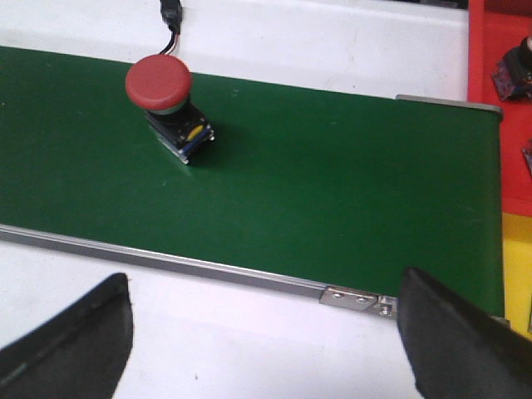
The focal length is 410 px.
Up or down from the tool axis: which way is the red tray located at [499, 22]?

up

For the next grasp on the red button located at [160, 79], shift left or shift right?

left

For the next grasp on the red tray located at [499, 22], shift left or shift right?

right

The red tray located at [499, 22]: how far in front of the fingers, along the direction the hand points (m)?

~0.356 m

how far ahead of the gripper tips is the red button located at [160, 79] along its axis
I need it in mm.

~133 mm

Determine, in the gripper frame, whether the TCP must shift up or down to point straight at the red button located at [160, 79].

up

